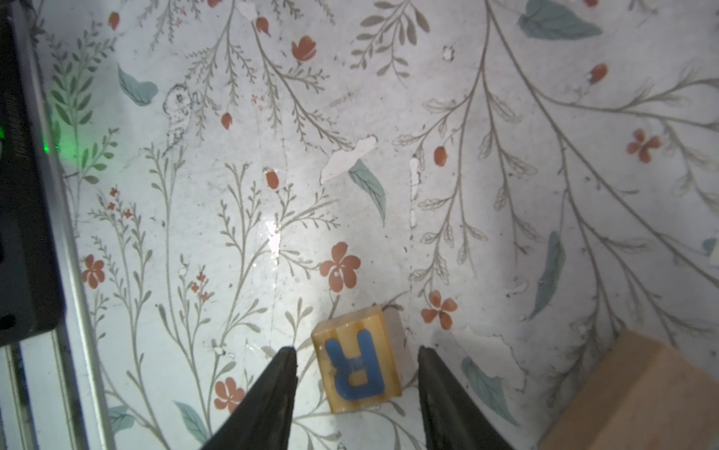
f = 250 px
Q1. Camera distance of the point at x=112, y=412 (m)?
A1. The image puts the point at x=112, y=412 at a depth of 0.125 metres.

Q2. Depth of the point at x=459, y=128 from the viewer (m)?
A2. The point at x=459, y=128 appears at a camera distance of 0.111 metres.

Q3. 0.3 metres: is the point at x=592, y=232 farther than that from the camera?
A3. No.

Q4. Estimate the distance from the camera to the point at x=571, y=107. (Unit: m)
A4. Looking through the camera, the point at x=571, y=107 is about 0.106 metres away.

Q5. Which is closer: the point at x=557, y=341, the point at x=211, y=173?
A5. Measured from the camera, the closer of the point at x=557, y=341 and the point at x=211, y=173 is the point at x=557, y=341.

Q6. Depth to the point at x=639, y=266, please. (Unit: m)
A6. Relative to the camera, the point at x=639, y=266 sits at a depth of 0.100 metres.

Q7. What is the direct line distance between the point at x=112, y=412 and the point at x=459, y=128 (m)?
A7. A straight line from the point at x=112, y=412 to the point at x=459, y=128 would be 0.210 metres long.

